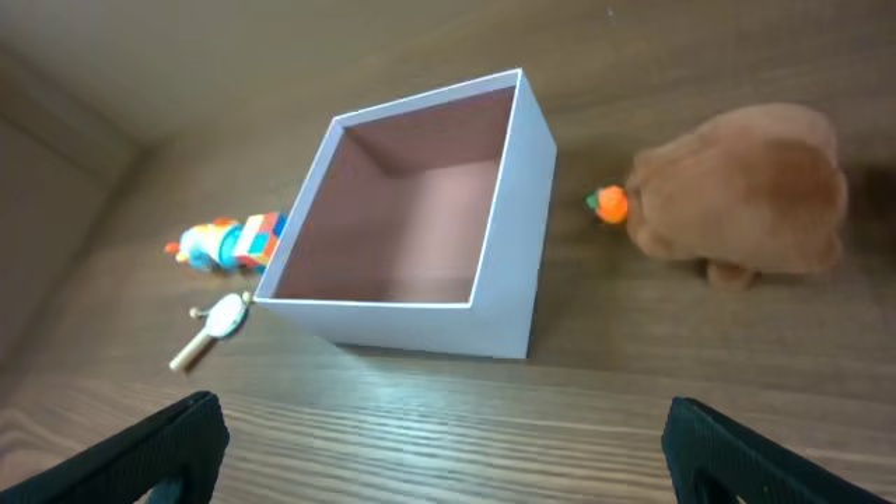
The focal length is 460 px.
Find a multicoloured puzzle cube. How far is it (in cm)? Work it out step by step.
Pixel: (259, 237)
Edges: (248, 266), (269, 212)
Apparent size = √((269 − 248)² + (266 − 212)²) = 58 px
True size ≈ 6.1 cm
Depth = focal length × true size ÷ apparent size = 460 × 6.1 ÷ 58 = 48.4 cm
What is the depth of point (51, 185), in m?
0.842
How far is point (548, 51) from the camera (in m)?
0.476
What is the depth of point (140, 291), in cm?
63.5
